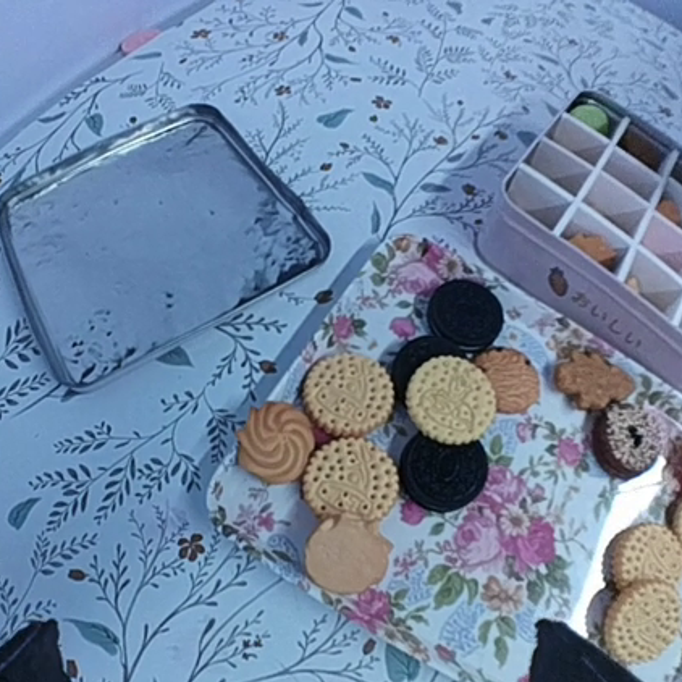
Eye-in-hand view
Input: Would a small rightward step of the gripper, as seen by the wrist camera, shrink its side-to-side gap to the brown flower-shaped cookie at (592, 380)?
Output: yes
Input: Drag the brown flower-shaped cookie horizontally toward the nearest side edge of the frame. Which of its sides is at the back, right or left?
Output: left
